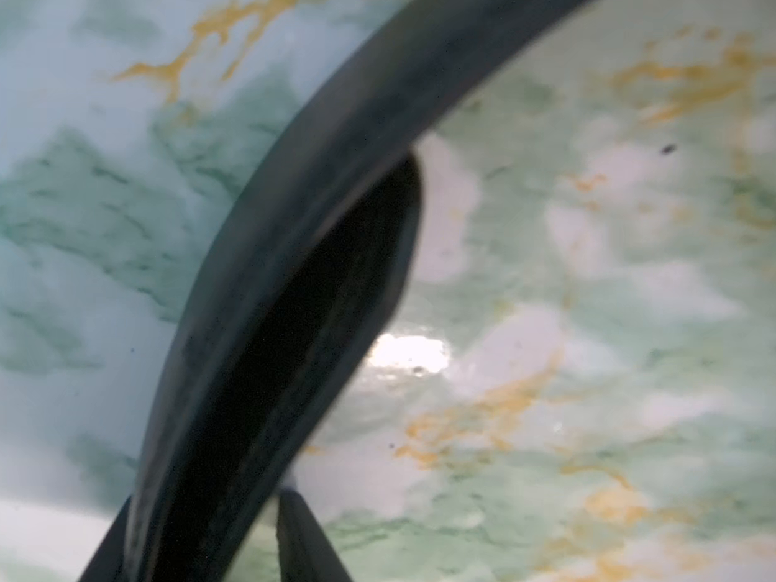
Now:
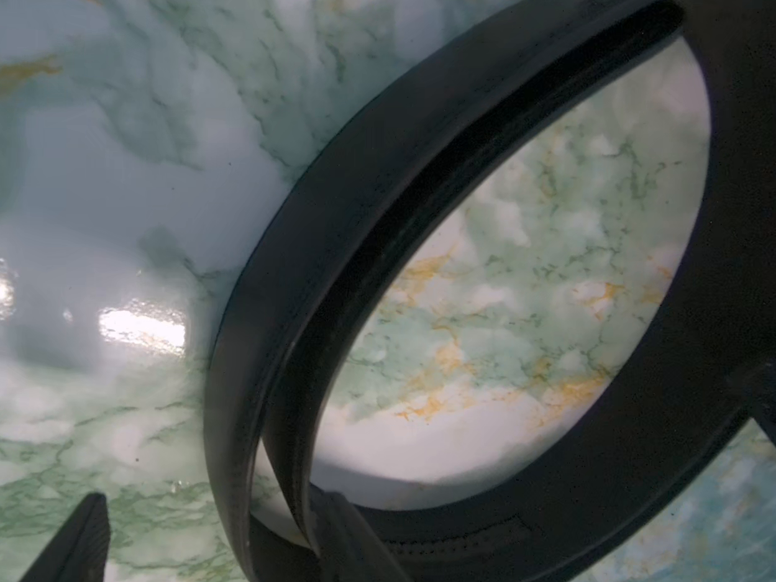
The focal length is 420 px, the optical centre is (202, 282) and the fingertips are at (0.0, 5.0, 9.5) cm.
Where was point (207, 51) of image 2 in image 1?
[46, 242]
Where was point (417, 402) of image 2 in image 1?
[575, 569]
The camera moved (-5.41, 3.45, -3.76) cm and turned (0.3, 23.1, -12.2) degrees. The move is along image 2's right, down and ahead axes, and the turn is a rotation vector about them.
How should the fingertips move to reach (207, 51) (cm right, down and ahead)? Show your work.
Same point in image 1: (46, 242)
Lens distortion: small
Without the rotation = (46, 242) rotated by (-0.3, -23.1, 12.2) degrees = (-177, 171)
Disparity in x = -177 - 207 = -384 px
Pixels from centre = -177 - 202 = -379 px
Depth = (focal length * move right - pixels from centre * move ahead) / disparity = (420 * (-5.41) - (-379) * (-3.76)) / (-384) = (-2272.2 - 1425.04) / (-384) = -3697.24 / (-384) = 9.6 cm
Right of the camera: about 0.1 cm
Down from the camera: about -5.0 cm
From the fingertips = (right, down, depth) - fingertips = (0.1, -5.0, 9.6) - (0.0, 5.0, 9.5) = (0.1, -10.0, 0.1) cm
Is that point where the fingertips would close? no
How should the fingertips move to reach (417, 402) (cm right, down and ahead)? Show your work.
Same point in image 1: (575, 569)
Lens distortion: small
Without the rotation = (575, 569) rotated by (-0.3, -23.1, 12.2) degrees = (293, 559)
Disparity in y = 559 - 402 = 157 px
Pixels from centre = 559 - 282 = 277 px
Depth = (focal length * move down - pixels from centre * move ahead) / disparity = (420 * 3.45 - 277 * (-3.76)) / 157 = (1449 - (-1041.52)) / 157 = 2490.52 / 157 = 15.9 cm
Right of the camera: about 8.1 cm
Down from the camera: about 4.3 cm
From the fingertips = (right, down, depth) - fingertips = (8.1, 4.3, 15.9) - (0.0, 5.0, 9.5) = (8.1, -0.7, 6.4) cm
Is that point where the fingertips would close? no
